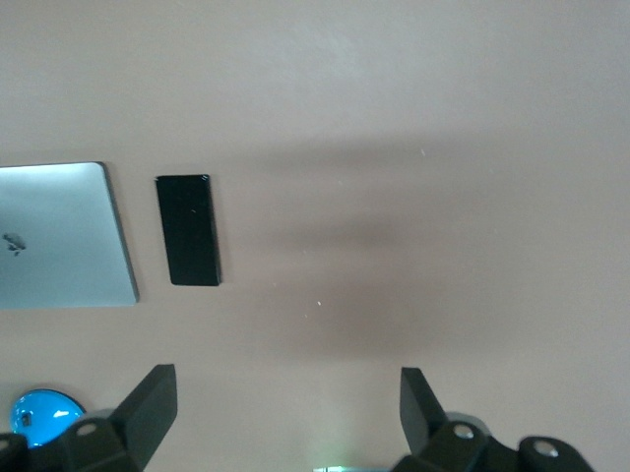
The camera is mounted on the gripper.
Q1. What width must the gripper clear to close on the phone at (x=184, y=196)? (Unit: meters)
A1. Around 0.074 meters across.

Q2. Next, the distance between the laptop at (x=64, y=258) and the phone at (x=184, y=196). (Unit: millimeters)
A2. That's roughly 212 millimeters.

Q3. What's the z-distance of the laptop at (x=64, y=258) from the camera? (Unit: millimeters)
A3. Estimated at 545 millimeters.

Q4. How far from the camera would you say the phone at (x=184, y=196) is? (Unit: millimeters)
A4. The depth is 504 millimeters.

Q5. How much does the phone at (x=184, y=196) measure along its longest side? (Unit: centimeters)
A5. Approximately 15.9 centimeters.

